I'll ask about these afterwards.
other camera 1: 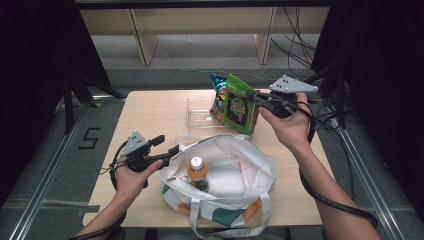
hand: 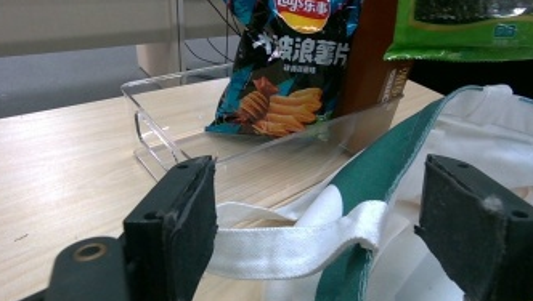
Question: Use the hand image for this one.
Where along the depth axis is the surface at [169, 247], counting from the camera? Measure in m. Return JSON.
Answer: {"value_m": 0.070}

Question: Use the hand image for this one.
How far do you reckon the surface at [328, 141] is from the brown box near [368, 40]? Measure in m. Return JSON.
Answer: {"value_m": 0.107}

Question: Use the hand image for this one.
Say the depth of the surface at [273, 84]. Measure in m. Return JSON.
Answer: {"value_m": 0.348}

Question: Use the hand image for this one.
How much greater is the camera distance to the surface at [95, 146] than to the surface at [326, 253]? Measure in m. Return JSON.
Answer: {"value_m": 0.243}

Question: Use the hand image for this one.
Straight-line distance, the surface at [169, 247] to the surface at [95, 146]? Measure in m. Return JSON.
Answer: {"value_m": 0.356}

